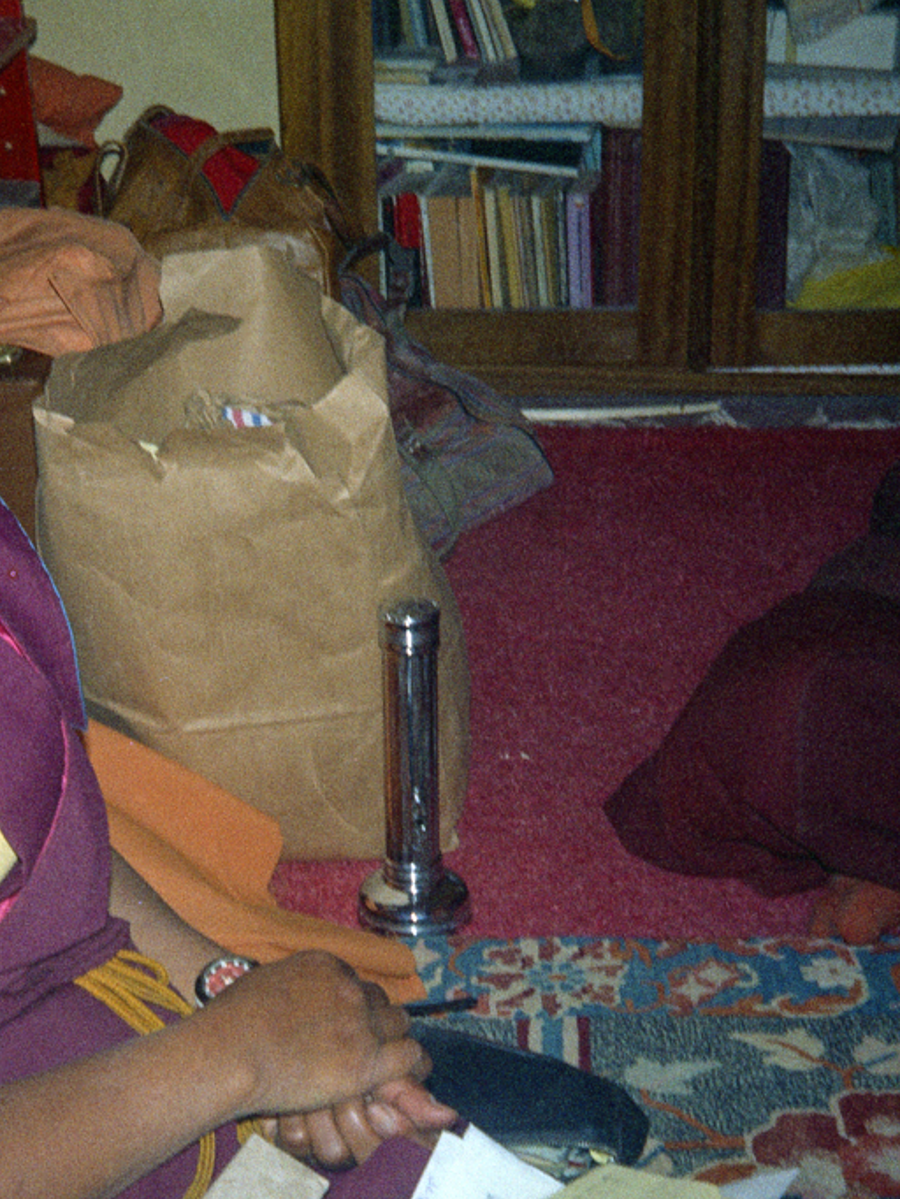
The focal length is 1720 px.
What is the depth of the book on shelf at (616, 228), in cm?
326.0
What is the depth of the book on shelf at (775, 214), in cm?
324.4
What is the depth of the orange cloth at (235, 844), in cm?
176.7
